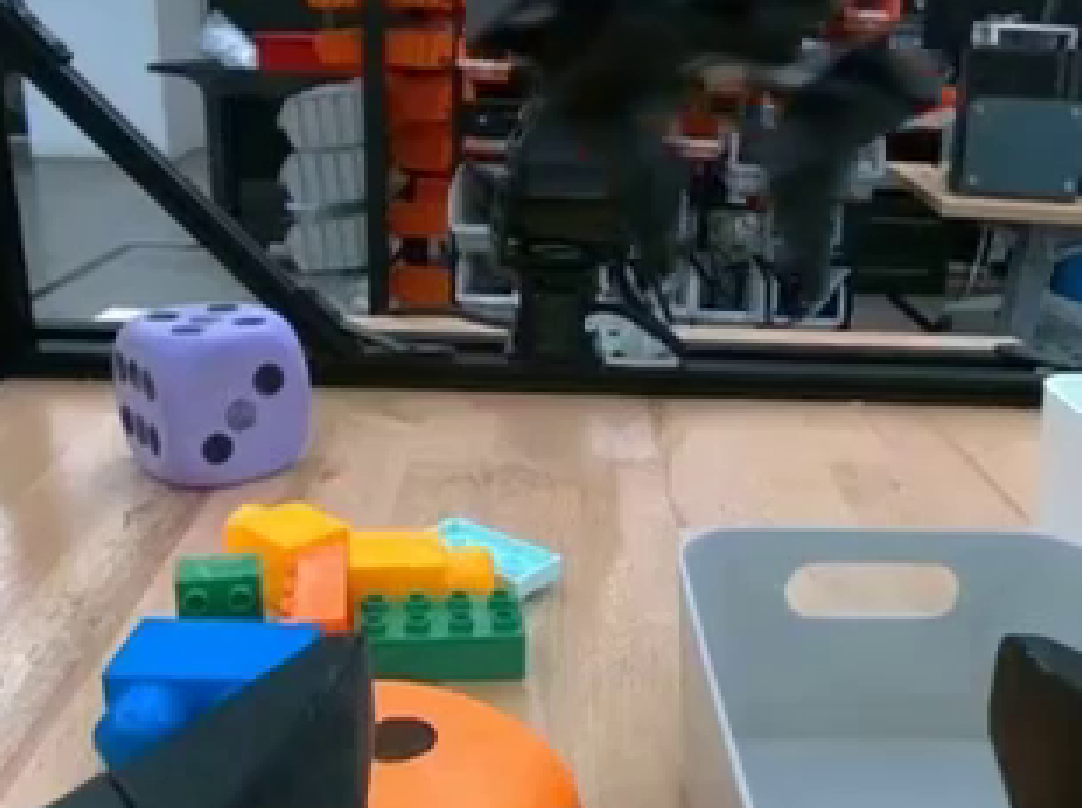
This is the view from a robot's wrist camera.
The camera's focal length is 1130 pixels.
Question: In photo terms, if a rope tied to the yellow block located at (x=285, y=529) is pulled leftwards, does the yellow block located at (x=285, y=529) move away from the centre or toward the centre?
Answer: away from the centre

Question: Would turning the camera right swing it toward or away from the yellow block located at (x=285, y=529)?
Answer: away from

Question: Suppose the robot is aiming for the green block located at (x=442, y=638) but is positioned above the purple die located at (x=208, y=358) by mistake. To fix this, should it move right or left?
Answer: right

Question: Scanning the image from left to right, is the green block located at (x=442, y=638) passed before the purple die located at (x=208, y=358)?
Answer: no

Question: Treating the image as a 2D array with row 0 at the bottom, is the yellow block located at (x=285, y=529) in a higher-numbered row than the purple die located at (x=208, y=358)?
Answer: no

